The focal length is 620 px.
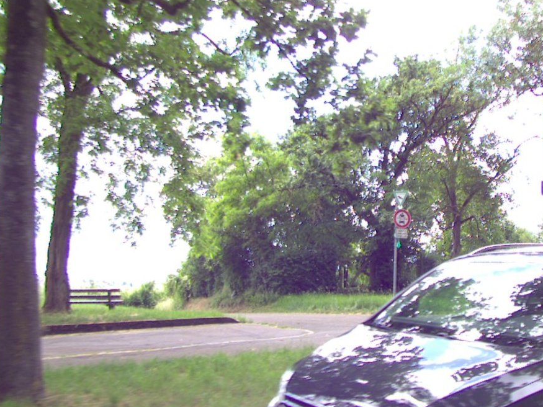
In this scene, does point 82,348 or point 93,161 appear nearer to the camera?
point 82,348

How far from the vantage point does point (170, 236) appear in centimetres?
1805

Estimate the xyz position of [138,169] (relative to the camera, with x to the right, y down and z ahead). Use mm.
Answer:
(-3474, -834, 16710)

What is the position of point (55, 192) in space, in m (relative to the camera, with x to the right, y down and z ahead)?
(-5.89, -0.25, 17.50)

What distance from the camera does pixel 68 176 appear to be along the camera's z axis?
17.7m

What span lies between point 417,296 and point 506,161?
31627 millimetres

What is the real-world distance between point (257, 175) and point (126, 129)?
45.4 feet

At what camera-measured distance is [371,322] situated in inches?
168

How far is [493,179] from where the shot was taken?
3472cm

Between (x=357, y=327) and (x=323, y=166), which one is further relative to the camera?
(x=323, y=166)

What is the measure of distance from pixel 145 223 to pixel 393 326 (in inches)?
614

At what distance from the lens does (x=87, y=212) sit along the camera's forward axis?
16969 mm

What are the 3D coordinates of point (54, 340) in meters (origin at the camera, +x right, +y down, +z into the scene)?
(-4.48, 2.76, 12.96)

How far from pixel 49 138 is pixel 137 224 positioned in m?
3.32

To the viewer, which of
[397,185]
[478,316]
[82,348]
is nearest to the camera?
[478,316]

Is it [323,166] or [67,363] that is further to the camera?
[323,166]

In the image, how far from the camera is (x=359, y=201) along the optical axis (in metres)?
27.6

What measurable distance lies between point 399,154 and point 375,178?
3495mm

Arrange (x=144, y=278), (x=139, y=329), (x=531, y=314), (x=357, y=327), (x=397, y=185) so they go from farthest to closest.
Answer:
(x=144, y=278) → (x=397, y=185) → (x=139, y=329) → (x=531, y=314) → (x=357, y=327)

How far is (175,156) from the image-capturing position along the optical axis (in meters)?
18.5

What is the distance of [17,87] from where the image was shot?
571cm

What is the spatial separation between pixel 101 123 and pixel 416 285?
14.1m

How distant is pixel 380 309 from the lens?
14.2 ft
